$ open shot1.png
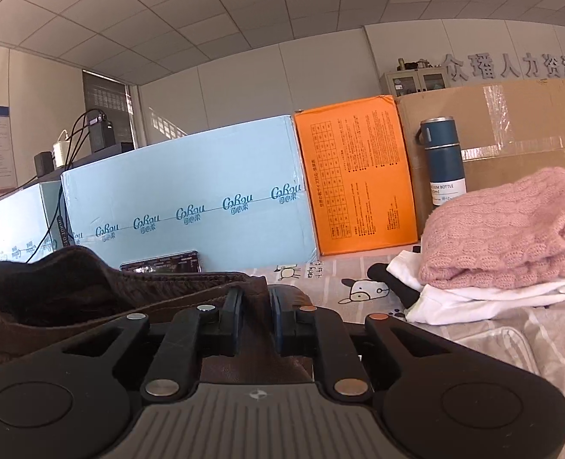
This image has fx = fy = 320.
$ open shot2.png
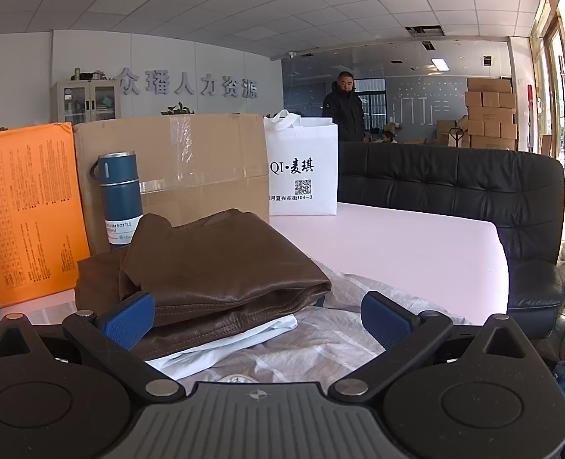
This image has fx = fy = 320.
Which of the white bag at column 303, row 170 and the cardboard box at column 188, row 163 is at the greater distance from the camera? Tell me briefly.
The white bag, I'd say.

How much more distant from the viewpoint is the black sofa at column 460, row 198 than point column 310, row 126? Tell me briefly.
691 mm farther.

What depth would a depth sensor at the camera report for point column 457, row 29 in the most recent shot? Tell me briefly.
Point column 457, row 29 in the most recent shot sits about 3508 mm away.

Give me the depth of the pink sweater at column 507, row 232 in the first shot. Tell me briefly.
Estimated at 271 mm.

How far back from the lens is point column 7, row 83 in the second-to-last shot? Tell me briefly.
I'd estimate 1816 mm.

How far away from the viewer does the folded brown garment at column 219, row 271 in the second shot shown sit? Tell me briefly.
Maybe 297 mm.

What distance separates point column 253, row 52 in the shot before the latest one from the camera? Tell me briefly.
About 3881 mm from the camera.

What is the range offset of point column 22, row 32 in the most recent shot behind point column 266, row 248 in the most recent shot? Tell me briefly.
Just about 1971 mm.

